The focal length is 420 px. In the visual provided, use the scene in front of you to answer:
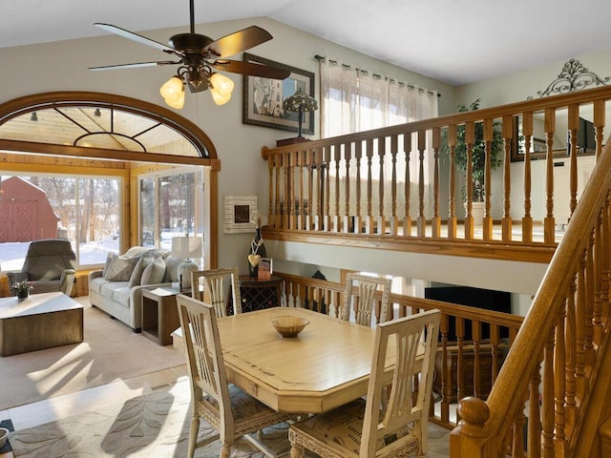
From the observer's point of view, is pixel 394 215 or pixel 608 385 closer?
pixel 608 385

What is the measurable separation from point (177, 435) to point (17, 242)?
20.6 feet

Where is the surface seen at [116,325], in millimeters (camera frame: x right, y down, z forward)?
(-2607, 1340, 5855)

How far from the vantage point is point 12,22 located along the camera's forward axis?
2926mm

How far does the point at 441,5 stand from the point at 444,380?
12.9ft

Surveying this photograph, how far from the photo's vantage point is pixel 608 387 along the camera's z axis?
5.50 ft

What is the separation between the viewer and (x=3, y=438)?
195 centimetres

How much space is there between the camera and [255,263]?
439cm

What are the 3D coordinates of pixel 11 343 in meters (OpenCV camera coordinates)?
(-3.22, 1.26, 4.65)

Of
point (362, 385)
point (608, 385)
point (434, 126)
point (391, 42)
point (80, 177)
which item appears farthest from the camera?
point (80, 177)

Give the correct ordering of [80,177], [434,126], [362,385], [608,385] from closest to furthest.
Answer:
[608,385], [362,385], [434,126], [80,177]

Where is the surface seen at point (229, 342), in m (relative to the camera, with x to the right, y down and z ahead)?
(-0.46, 0.69, 2.59)

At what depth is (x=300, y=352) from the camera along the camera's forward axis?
2.38 metres

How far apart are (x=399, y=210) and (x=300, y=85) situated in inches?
88.3

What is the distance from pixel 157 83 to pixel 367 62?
3.21 meters

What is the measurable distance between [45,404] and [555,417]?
3.68 meters

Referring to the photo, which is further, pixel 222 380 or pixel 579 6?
pixel 579 6

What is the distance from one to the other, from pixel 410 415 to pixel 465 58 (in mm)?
5653

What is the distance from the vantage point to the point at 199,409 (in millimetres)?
2451

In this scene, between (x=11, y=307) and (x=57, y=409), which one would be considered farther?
(x=11, y=307)

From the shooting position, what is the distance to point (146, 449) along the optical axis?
9.10ft

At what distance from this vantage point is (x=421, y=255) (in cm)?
316

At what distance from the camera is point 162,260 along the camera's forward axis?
606 cm
